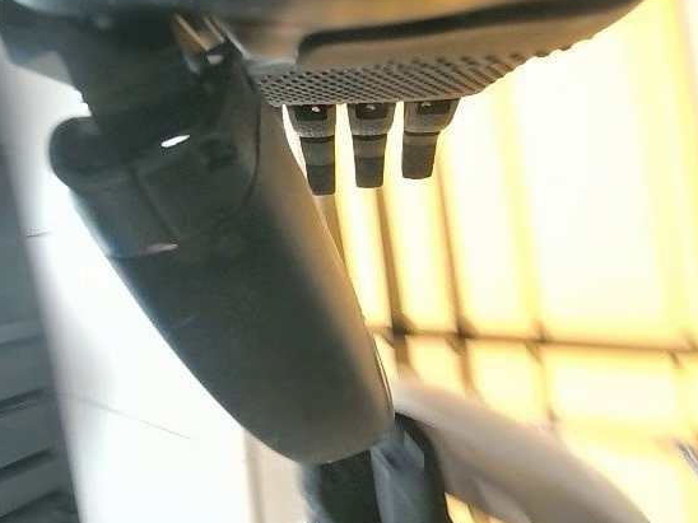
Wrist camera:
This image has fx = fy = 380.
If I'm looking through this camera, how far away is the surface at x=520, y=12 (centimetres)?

Around 5 centimetres

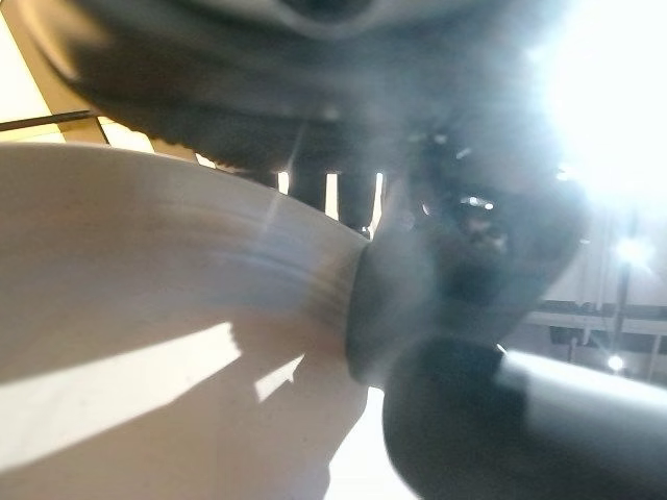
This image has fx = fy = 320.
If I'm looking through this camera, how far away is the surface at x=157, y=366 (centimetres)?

Around 6 centimetres

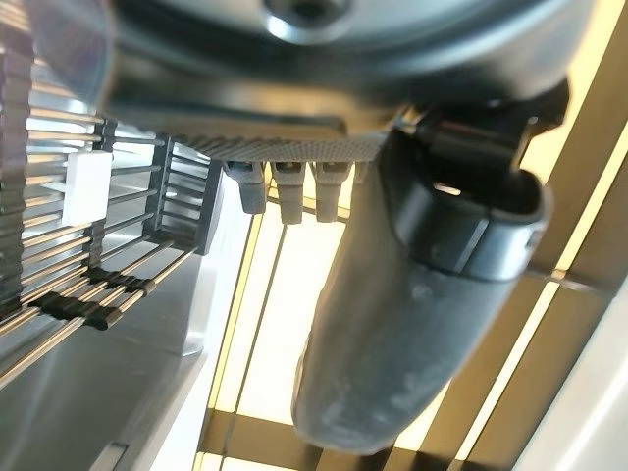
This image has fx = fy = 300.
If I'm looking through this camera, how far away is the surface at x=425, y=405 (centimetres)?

Around 6 centimetres

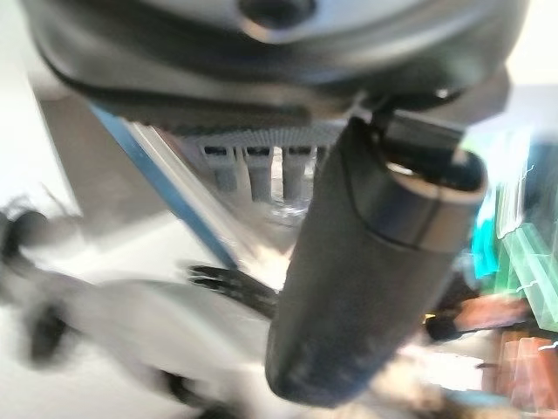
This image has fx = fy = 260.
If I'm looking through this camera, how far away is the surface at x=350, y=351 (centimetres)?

Around 7 centimetres

